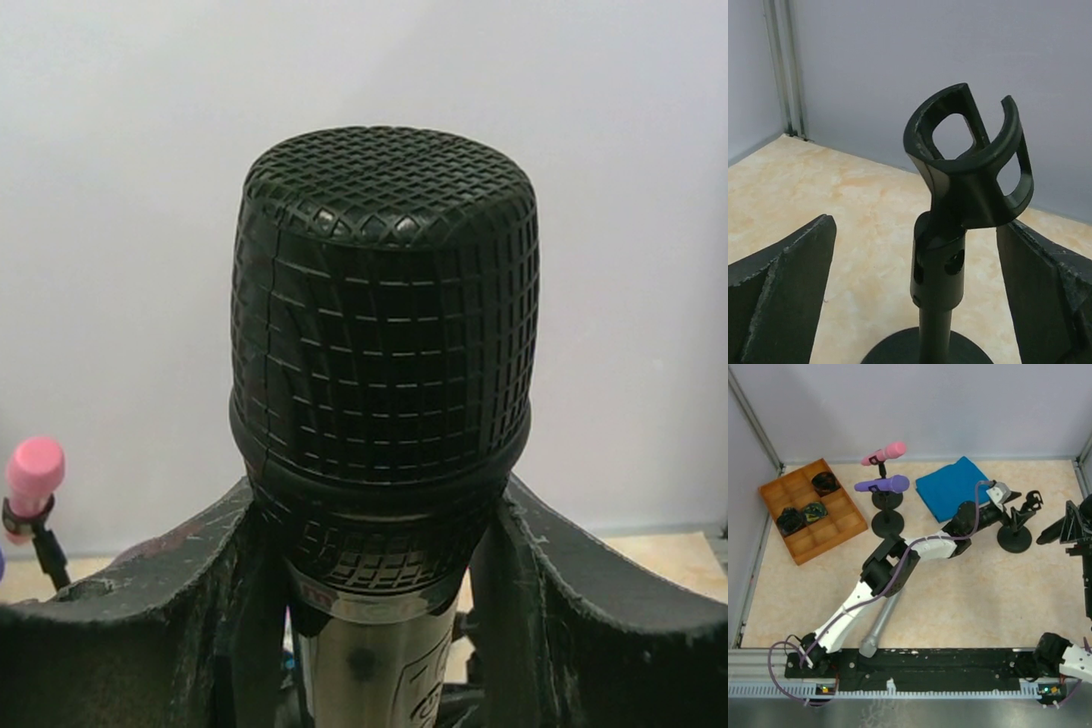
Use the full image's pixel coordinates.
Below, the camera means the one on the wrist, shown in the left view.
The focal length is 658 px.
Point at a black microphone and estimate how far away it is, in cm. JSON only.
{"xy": [384, 302], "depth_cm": 7.5}
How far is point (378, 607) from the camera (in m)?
0.108
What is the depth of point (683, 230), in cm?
69.4
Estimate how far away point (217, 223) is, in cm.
72.6
